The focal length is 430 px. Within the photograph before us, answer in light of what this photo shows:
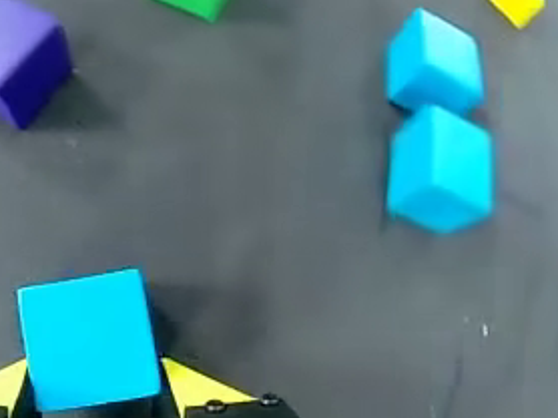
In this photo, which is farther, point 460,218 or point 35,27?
point 460,218

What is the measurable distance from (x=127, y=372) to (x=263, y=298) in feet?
0.184

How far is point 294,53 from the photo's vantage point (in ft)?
0.525

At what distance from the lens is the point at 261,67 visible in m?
0.153

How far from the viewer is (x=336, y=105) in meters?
0.159

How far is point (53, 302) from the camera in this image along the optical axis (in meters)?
0.081

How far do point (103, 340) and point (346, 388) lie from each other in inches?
3.40

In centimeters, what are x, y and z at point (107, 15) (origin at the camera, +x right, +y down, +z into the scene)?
(-6.0, -7.5, 14.1)

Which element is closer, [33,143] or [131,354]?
[131,354]

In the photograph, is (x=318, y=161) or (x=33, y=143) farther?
(x=318, y=161)

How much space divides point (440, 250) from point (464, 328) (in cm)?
3.3

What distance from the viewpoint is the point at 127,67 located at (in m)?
0.137

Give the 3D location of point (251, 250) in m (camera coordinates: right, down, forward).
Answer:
(-0.008, 0.013, 0.134)

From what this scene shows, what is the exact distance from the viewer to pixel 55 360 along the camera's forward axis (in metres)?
0.078

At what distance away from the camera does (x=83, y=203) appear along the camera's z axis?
12.1 centimetres

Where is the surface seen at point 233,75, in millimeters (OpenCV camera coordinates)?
(-14, -48, 149)

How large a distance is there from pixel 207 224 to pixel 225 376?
48mm

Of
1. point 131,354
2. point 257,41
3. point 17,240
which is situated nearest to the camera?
point 131,354

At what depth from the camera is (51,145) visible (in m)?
0.122

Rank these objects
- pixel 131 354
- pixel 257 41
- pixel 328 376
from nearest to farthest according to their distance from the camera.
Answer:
pixel 131 354 < pixel 328 376 < pixel 257 41

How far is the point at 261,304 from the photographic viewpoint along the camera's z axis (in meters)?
0.131

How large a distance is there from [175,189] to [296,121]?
0.051m
